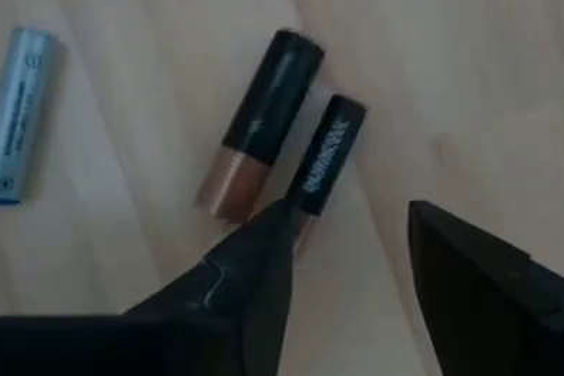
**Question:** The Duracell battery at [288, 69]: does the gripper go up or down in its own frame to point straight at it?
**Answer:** Up.

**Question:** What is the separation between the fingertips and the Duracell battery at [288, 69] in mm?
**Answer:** About 38 mm.

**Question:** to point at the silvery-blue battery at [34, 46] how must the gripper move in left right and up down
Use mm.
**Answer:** Left by 75 mm, up by 38 mm.

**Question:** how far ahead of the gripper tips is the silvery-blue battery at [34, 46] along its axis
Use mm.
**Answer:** About 16 mm.

